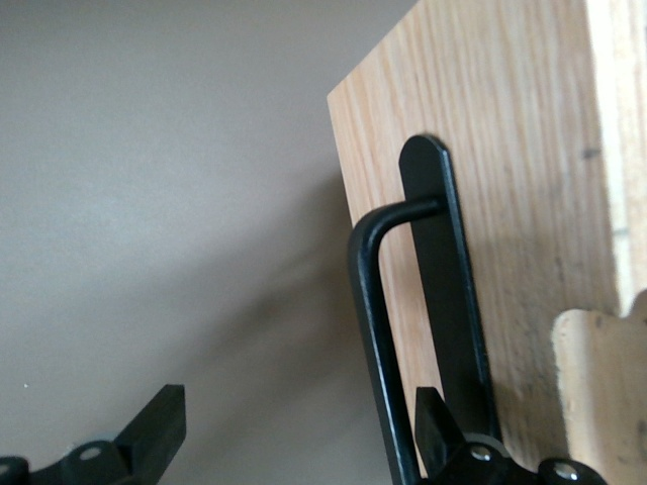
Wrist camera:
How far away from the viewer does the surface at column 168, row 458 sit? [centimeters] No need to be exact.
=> 13
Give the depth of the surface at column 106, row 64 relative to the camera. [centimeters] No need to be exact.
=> 32
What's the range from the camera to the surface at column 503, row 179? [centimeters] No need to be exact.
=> 12
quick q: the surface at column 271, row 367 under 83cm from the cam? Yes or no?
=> yes
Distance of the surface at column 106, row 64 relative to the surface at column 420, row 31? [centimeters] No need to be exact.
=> 29
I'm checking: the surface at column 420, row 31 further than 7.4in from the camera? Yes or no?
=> no
